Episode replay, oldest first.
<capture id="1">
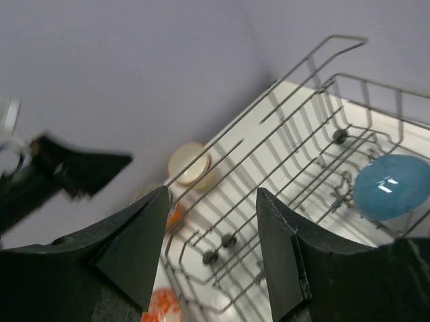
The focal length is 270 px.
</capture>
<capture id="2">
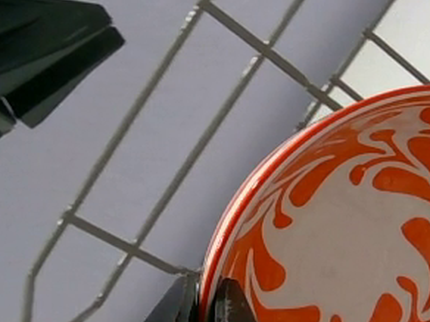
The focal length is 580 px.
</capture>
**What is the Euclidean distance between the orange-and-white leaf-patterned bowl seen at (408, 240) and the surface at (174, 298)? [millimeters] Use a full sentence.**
A string stretched from the orange-and-white leaf-patterned bowl seen at (408, 240) to the surface at (174, 298) would measure 86 mm.

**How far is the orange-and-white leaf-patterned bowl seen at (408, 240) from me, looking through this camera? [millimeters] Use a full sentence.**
The estimated depth of the orange-and-white leaf-patterned bowl seen at (408, 240) from the camera is 175 mm.

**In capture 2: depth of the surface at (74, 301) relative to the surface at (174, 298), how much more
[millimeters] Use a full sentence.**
The front-to-back separation from the surface at (174, 298) back to the surface at (74, 301) is 590 mm.

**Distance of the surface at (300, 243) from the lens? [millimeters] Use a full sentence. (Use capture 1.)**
Measured from the camera, the surface at (300, 243) is 72 mm away.

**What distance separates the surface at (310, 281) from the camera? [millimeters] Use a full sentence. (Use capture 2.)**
The camera sees the surface at (310, 281) at a depth of 168 mm.

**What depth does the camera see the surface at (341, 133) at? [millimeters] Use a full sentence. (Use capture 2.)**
Seen from the camera, the surface at (341, 133) lies at a depth of 158 mm.

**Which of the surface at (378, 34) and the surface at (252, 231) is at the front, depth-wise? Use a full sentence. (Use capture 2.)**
Checking the surface at (378, 34) against the surface at (252, 231), the one with less depth is the surface at (252, 231).

